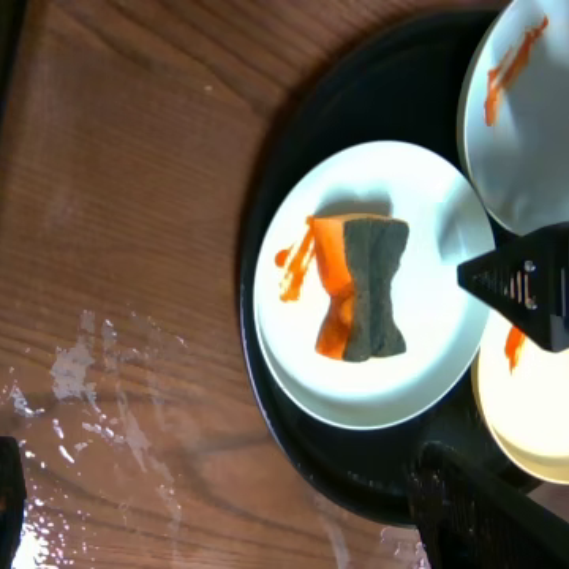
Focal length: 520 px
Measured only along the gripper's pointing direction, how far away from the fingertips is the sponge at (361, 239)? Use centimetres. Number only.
21.3
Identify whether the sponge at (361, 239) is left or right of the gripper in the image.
right
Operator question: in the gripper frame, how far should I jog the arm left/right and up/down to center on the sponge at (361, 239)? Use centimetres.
right: 8.3 and down: 3.7
